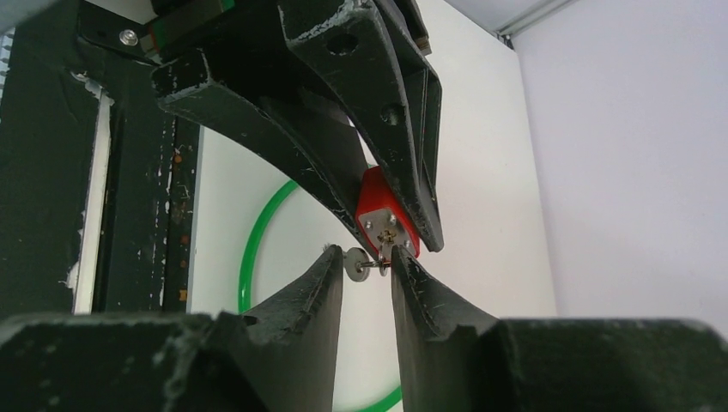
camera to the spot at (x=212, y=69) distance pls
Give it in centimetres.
9.6 centimetres
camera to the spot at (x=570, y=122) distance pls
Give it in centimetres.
77.9 centimetres
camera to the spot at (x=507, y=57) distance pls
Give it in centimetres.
84.3 centimetres
